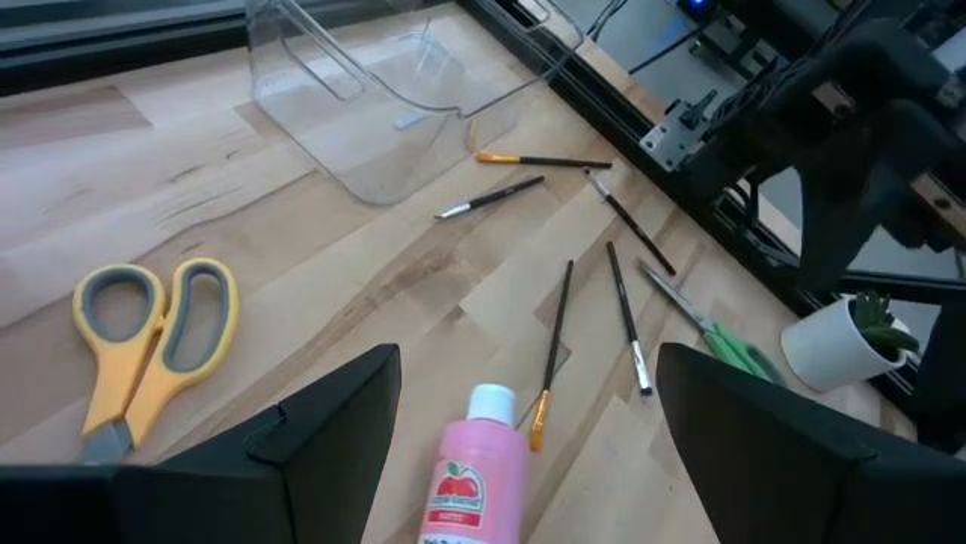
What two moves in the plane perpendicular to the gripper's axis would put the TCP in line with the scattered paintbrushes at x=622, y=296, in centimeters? Go 10.7 centimeters to the right and 10.7 centimeters down.
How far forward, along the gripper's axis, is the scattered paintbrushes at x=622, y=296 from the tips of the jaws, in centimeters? About 30.0 centimeters.
